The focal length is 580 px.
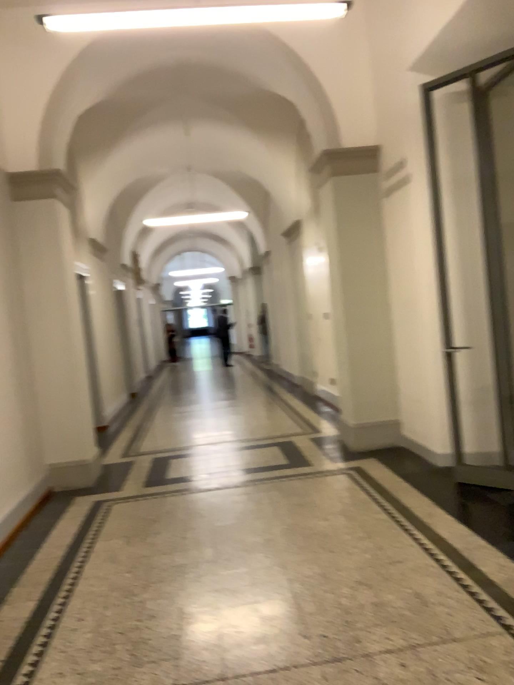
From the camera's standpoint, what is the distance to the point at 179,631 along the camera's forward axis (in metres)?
2.74

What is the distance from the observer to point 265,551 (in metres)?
3.59

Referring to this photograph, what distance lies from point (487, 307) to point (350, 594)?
2.69m

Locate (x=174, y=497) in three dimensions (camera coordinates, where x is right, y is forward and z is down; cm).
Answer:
(-71, 489, 133)

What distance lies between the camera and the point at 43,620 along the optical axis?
2.98 m

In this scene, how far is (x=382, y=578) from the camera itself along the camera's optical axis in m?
3.07

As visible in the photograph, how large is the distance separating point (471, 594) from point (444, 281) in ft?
8.03

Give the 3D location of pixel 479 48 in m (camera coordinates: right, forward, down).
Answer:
(1.54, 4.03, -2.04)

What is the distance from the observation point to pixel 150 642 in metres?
2.67

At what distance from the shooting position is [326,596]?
2.93 metres

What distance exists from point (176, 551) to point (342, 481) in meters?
1.70

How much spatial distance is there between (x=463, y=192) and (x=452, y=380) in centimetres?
152

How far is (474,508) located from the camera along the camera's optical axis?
3936 mm

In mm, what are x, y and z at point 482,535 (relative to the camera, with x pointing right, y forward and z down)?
(1357, 3500, 1181)

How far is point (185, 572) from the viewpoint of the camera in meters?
3.39

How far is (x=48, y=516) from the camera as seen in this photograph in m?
4.63
